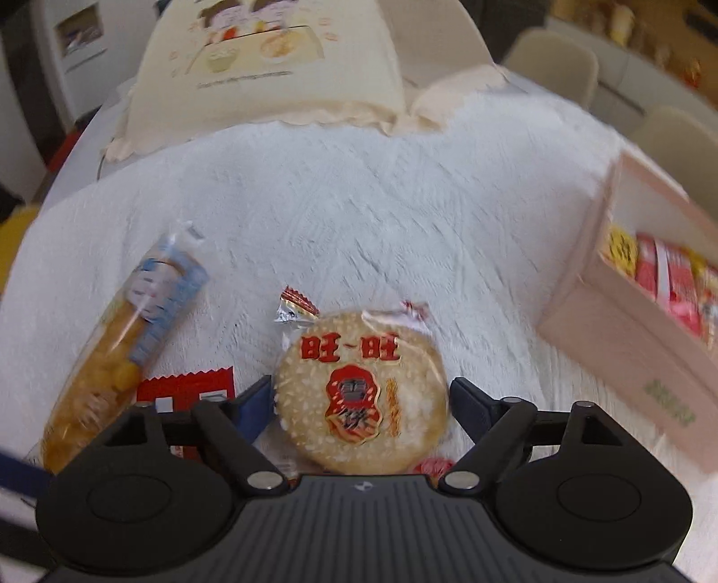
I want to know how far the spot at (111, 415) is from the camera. 13 cm
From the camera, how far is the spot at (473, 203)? 24 cm
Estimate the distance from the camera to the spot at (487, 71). 47 cm
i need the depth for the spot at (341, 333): 13 cm
